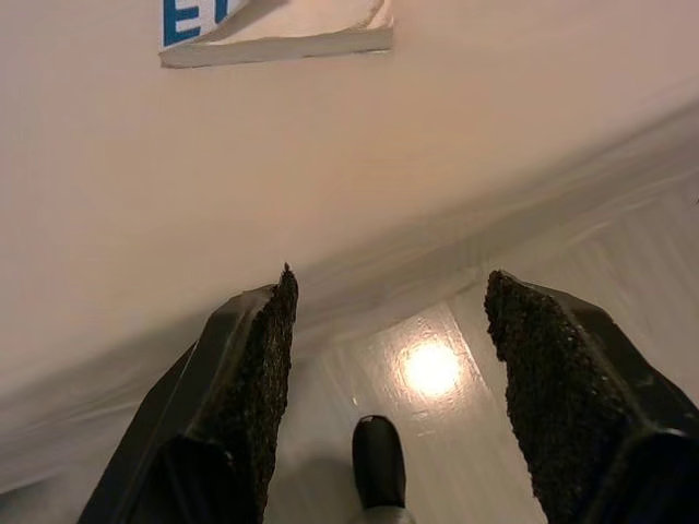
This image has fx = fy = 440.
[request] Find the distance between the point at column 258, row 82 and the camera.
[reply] 20.5 cm
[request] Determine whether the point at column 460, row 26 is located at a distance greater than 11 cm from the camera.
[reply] Yes
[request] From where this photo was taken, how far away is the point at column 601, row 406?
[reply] 6.3 cm
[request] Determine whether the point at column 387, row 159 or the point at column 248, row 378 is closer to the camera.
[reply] The point at column 248, row 378
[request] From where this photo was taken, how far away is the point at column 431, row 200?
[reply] 20.4 cm
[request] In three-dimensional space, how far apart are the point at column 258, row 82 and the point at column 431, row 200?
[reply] 9.8 cm
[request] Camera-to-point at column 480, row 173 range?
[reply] 20.6 cm
